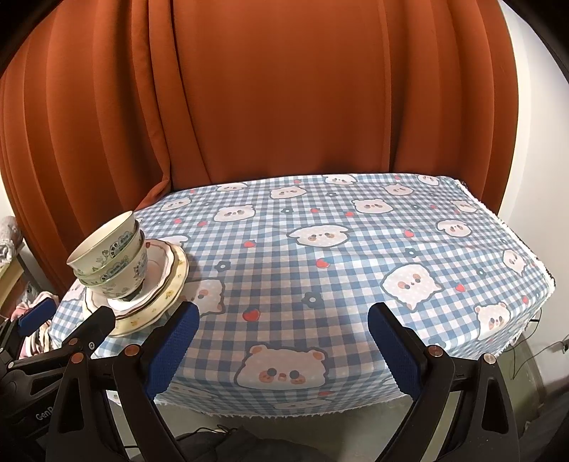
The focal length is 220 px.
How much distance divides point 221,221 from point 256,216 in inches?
3.14

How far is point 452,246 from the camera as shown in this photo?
34.4 cm

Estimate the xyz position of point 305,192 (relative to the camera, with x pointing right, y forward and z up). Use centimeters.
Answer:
(6.1, 57.7, 13.9)

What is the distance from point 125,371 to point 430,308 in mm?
334

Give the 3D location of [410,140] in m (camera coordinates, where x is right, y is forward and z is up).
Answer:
(0.424, 0.577, 0.342)

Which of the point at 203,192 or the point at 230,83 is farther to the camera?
the point at 203,192

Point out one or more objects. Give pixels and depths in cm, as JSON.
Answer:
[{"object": "bowls", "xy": [112, 253], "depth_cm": 20.0}]

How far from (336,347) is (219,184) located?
609 millimetres

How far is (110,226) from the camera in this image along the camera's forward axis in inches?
10.43

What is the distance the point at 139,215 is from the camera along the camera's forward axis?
0.561 metres

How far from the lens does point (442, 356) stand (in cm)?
6.2

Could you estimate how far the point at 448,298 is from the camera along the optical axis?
10.08 inches

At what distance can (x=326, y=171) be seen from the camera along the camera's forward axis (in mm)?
668

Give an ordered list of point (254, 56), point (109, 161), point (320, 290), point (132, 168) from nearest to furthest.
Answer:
point (320, 290)
point (254, 56)
point (109, 161)
point (132, 168)

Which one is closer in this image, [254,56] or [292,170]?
[254,56]

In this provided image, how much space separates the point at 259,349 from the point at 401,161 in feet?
2.319

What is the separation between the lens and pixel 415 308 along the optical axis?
255mm

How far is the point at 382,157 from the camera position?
2.028ft
